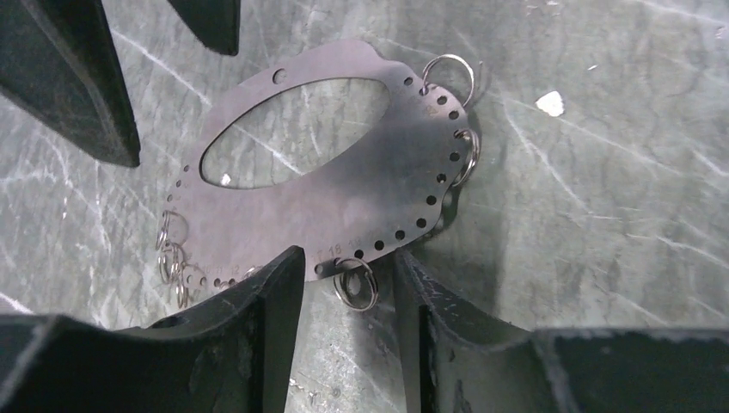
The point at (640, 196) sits 12.5 cm from the camera.
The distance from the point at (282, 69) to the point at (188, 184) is 8.4 cm.
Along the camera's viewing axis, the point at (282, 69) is 20.0 cm out.
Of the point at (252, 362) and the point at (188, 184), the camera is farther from the point at (188, 184).
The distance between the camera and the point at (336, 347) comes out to 15.8 cm.
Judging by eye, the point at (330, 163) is 17.6 cm from the camera.
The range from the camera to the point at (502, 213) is 14.2 cm.
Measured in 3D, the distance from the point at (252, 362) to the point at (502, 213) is 10.5 cm.
